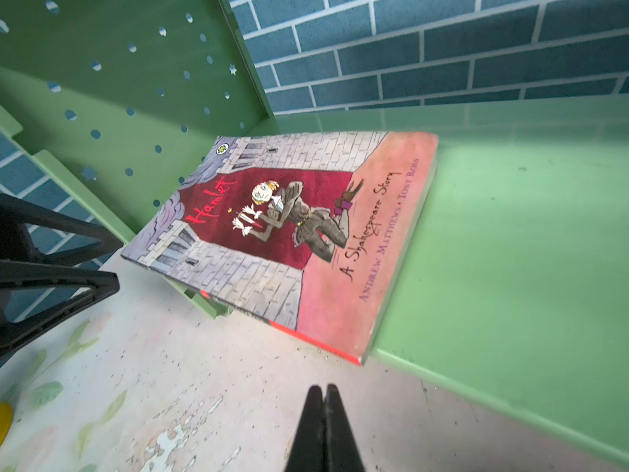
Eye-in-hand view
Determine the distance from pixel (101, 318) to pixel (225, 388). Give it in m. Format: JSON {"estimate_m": 0.243}
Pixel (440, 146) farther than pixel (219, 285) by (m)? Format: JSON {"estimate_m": 0.032}
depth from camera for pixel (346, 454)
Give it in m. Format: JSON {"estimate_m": 0.061}
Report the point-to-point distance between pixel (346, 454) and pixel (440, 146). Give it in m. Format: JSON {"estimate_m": 0.181}
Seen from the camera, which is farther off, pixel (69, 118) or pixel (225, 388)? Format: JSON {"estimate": "pixel (225, 388)"}
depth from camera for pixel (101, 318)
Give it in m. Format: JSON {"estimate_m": 0.370}
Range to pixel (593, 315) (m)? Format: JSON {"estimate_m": 0.094}
